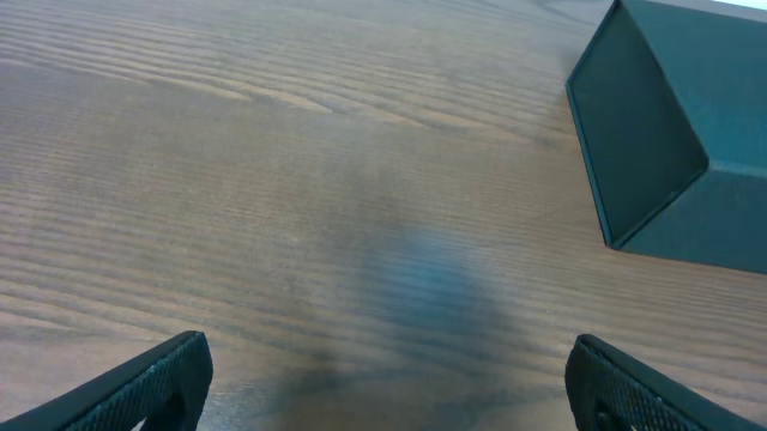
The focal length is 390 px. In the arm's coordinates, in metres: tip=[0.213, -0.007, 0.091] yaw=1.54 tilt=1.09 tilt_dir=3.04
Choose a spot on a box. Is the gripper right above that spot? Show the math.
Box: pixel (666, 83)
Going straight down, the gripper lands at: (352, 422)
Offset right in the image ≈ 0.167 m
Offset up in the image ≈ 0.168 m
Image right, in the arm's axes = (cos(yaw), sin(yaw)) = (cos(1.54), sin(1.54)) = (0.031, 1.000)
Image up, in the arm's axes = (-sin(yaw), cos(yaw)) = (-1.000, 0.031)
Move = offset right * image right + offset up * image up = 0.167 * (0.031, 1.000) + 0.168 * (-1.000, 0.031) = (-0.163, 0.172) m
Target = tip + move = (0.213, -0.007) + (-0.163, 0.172) = (0.050, 0.165) m
Distance to move = sqrt((-0.163)^2 + 0.172^2) = 0.237 m
Lined up (within 0.02 m)? 0.237 >= 0.02, so no
